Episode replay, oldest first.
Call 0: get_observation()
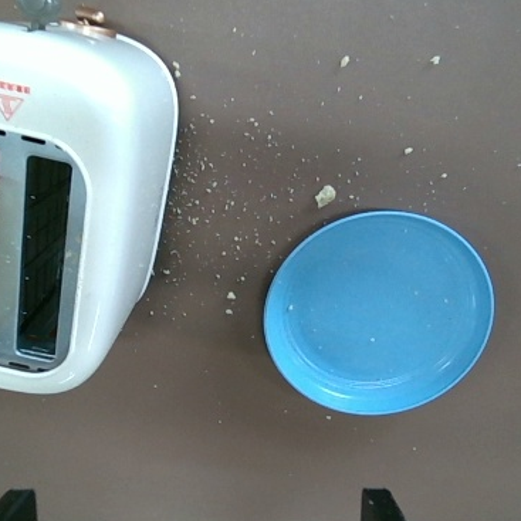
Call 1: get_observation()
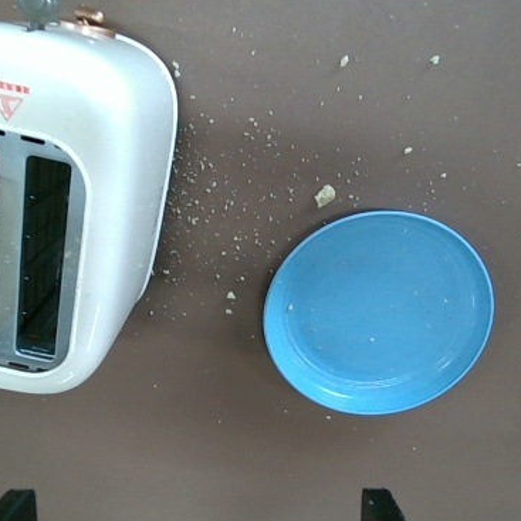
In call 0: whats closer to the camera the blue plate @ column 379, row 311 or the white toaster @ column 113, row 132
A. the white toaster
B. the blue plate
A
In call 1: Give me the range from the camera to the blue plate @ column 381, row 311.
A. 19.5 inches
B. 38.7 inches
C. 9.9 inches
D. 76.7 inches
A
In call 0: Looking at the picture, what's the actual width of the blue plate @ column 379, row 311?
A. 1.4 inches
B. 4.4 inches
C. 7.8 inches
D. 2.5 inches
C
